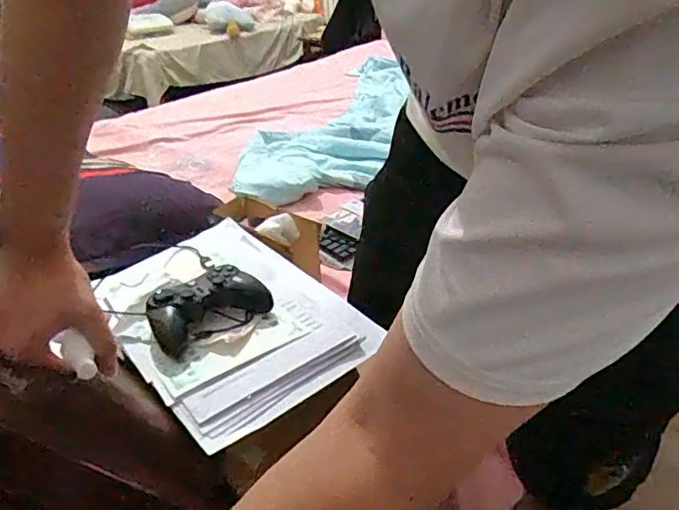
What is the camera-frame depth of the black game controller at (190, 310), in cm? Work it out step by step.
Opposite edges: (154, 338), (262, 282)
True span across the view ~ 15.3 cm
Span in pixels = sqrt((262 - 154)**2 + (338 - 282)**2) = 122 px
Focal length ~ 550 px
Distance from the camera = focal length * true span / span in pixels = 550 * 15.3 / 122 = 69.0 cm
